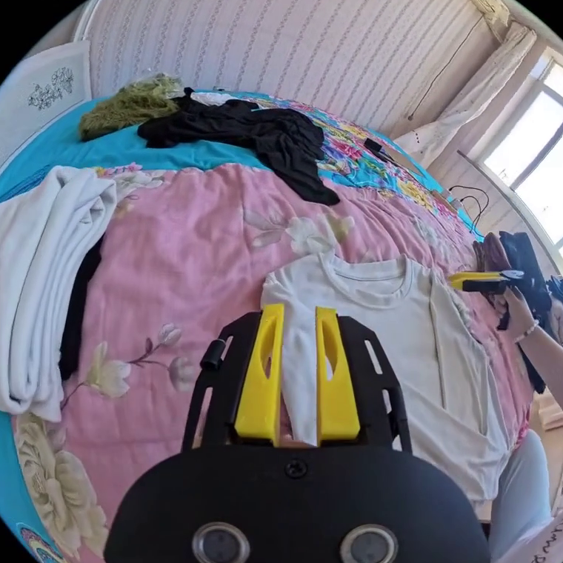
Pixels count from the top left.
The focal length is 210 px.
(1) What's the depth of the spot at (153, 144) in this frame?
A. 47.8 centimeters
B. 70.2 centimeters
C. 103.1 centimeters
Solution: A.
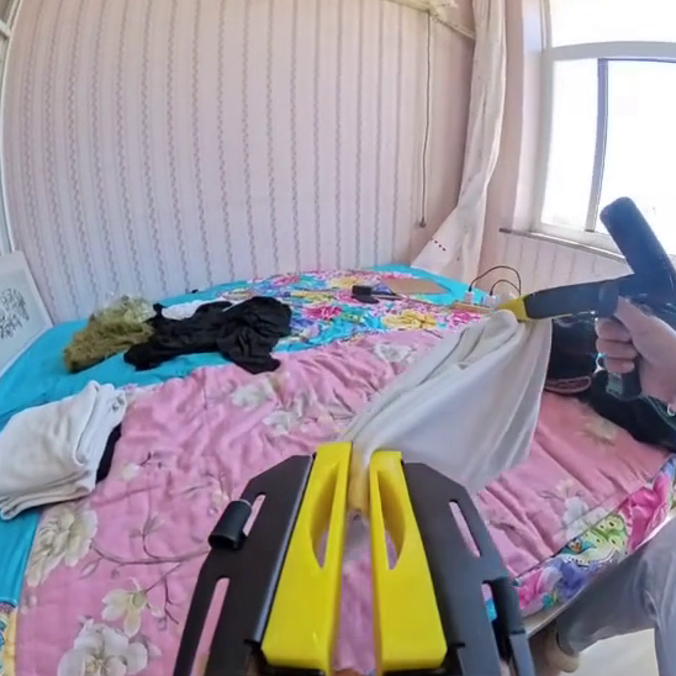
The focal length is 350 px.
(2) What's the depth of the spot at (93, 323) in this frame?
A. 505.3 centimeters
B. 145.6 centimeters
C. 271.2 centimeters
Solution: B.
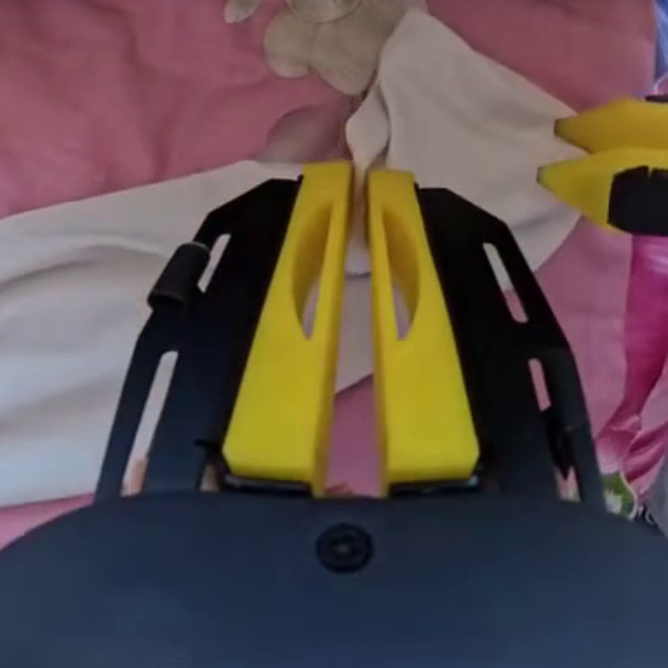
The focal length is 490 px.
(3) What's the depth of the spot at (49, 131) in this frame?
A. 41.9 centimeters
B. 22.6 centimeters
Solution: B.
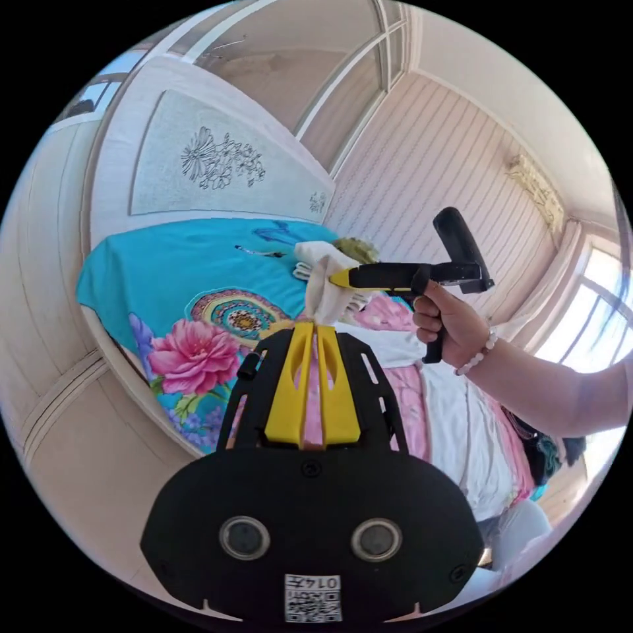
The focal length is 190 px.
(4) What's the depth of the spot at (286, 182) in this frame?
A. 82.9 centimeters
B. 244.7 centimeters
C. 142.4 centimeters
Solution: A.
